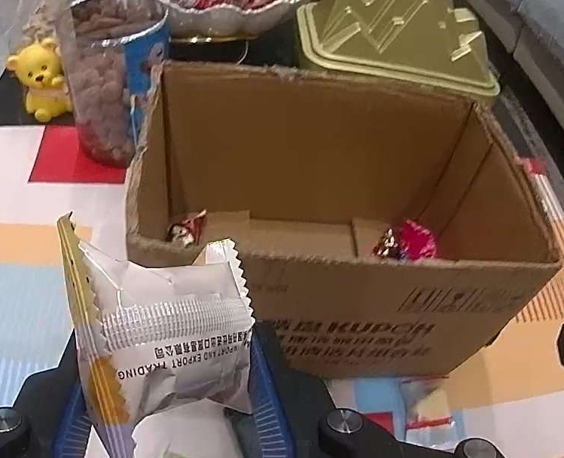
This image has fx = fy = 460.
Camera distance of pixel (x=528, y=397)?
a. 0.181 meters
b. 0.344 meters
b.
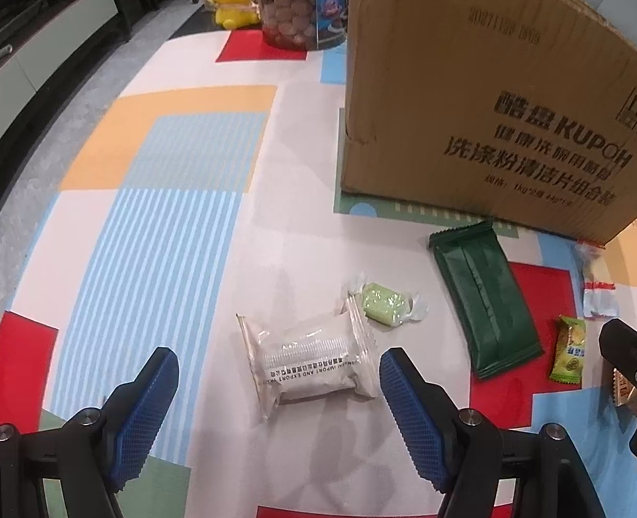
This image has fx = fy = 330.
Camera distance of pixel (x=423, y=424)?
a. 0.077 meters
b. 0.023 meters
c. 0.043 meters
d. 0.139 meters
a.
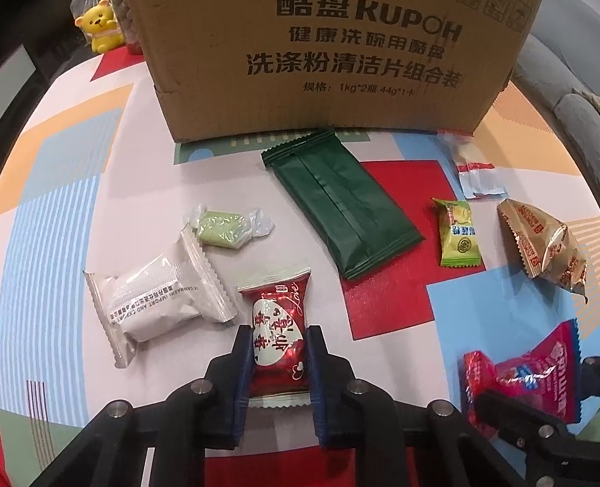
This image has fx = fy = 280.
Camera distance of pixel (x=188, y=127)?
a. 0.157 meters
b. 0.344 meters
a.
